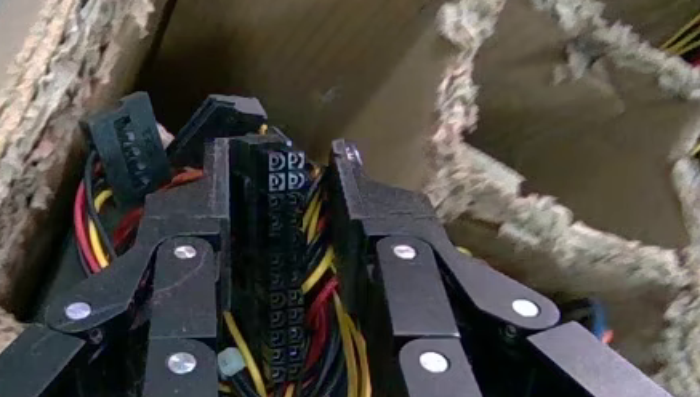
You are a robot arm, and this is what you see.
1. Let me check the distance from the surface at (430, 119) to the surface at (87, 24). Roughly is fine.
They're about 0.11 metres apart.
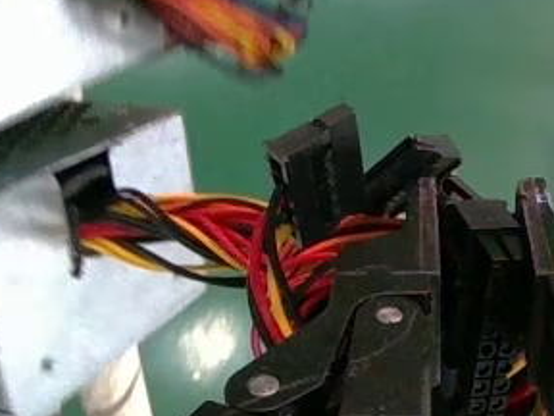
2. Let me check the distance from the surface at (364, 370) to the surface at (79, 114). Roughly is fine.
They're about 0.20 metres apart.
